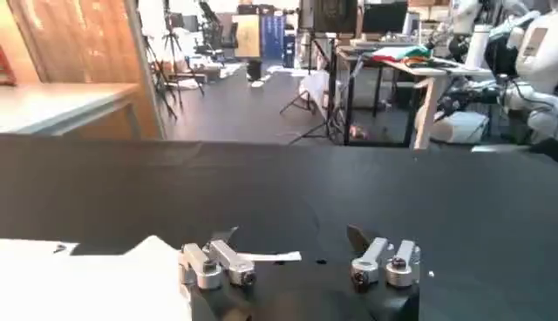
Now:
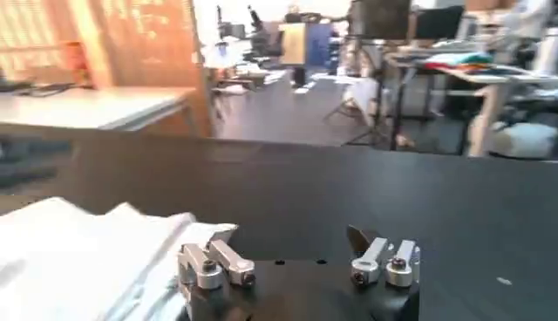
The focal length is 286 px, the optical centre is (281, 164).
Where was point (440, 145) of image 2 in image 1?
[390, 133]
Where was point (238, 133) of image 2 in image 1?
[192, 129]
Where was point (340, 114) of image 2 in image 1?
[295, 107]
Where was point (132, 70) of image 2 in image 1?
[64, 64]
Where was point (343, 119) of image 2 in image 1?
[298, 112]
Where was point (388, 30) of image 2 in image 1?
[337, 24]
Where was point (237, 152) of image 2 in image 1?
[177, 152]
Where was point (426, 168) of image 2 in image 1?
[367, 161]
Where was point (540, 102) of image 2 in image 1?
[472, 93]
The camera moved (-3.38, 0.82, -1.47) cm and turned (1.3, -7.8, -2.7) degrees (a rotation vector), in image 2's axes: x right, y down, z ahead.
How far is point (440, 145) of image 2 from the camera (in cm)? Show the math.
In image 1: (390, 133)
Lens distortion: small
Corrected for the turn = (390, 133) rotated by (-1.3, 7.8, 2.7) degrees = (438, 144)
Disparity in x = 438 - 440 = -2 px, too small to triangulate
Depth by eye ≈ 273.5 cm
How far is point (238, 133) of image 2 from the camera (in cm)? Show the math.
In image 1: (192, 129)
Lens distortion: small
Corrected for the turn = (192, 129) rotated by (-1.3, 7.8, 2.7) degrees = (235, 133)
Disparity in x = 235 - 238 = -3 px, too small to triangulate
Depth by eye ≈ 321.5 cm
